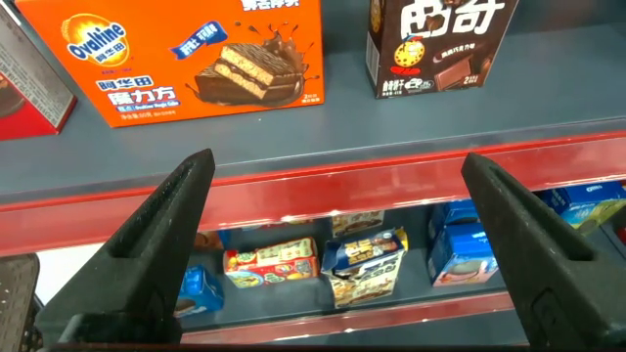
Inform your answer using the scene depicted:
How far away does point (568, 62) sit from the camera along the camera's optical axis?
286 millimetres

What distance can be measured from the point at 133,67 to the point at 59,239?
5.21 inches

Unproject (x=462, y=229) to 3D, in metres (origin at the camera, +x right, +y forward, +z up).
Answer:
(0.226, 0.486, -0.079)

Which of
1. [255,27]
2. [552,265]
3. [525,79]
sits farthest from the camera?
[525,79]

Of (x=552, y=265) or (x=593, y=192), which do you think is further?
(x=593, y=192)

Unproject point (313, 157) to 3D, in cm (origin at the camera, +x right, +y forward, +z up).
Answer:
(0.1, 22.5, 1.4)

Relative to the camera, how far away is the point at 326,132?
0.24m

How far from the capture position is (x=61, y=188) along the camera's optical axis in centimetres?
21.9

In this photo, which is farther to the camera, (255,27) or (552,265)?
(255,27)

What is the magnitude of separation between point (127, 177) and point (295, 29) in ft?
0.49

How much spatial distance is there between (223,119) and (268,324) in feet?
1.25

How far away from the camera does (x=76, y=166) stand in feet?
0.76

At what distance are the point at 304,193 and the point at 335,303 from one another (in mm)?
339

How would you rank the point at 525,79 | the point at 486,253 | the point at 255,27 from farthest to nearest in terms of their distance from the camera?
the point at 486,253
the point at 525,79
the point at 255,27

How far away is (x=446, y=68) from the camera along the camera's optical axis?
0.25 meters

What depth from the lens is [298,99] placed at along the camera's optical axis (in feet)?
0.82

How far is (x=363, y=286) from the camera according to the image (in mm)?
481

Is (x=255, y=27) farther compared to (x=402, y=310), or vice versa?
(x=402, y=310)

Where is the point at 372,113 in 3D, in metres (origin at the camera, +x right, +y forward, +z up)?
(0.046, 0.250, 0.049)

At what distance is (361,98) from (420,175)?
0.08m

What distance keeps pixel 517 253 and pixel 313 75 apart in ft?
0.60

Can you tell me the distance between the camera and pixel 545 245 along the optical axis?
80mm

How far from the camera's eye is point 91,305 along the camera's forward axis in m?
0.07
